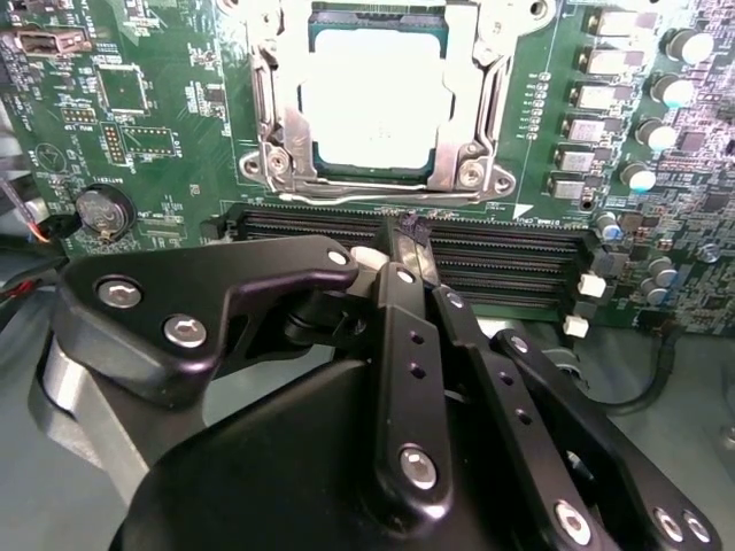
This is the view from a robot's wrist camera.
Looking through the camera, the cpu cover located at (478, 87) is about 0.143 m away.
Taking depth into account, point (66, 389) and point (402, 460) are 0.055 m apart.
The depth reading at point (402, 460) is 0.064 m.
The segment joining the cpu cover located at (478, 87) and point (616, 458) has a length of 0.111 m.
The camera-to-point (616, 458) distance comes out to 0.088 m.
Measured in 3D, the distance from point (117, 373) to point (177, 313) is 0.013 m.
